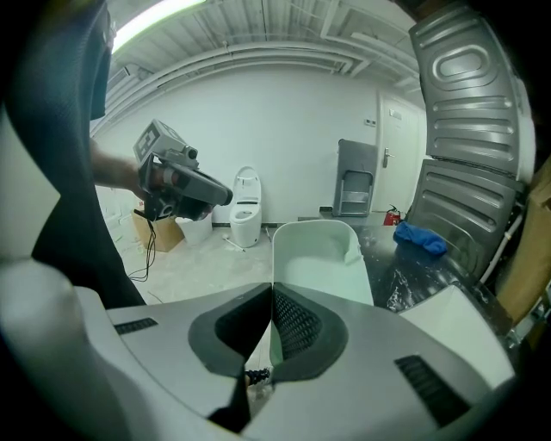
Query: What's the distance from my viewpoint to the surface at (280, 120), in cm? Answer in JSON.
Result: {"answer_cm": 154.1}
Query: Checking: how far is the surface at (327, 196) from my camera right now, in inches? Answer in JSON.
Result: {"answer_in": 77.7}
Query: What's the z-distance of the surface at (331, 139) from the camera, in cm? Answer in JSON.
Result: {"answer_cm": 163.8}
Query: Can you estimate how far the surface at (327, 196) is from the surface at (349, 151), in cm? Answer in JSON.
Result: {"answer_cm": 75.2}
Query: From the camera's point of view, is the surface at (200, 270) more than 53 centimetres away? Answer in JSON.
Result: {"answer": true}
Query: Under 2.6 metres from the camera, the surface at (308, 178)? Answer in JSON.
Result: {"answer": true}
